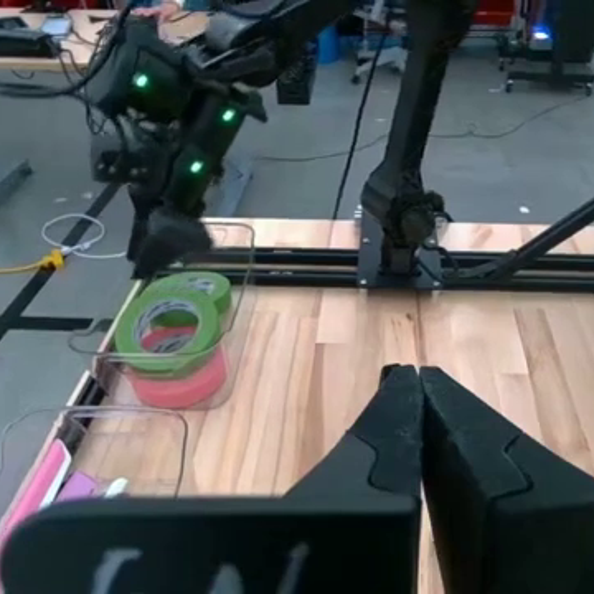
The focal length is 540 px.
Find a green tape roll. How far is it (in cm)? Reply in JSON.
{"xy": [164, 302], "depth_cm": 68.3}
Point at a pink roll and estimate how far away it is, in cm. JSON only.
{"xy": [179, 393], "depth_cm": 62.4}
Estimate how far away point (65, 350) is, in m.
1.863
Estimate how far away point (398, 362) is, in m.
0.697
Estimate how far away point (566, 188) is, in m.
2.779
